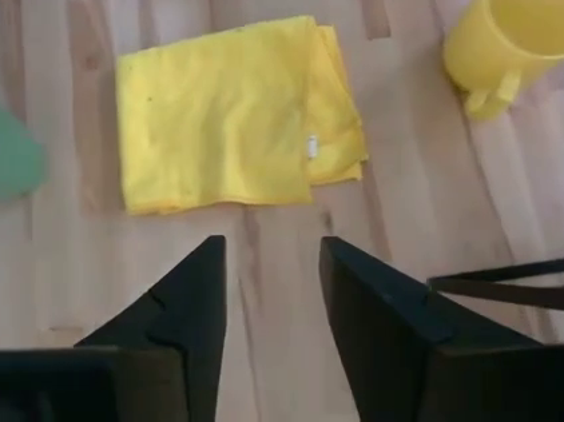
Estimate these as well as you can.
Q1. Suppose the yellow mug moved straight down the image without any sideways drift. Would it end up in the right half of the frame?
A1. yes

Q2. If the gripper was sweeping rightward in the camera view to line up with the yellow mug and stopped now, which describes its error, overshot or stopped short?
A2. stopped short

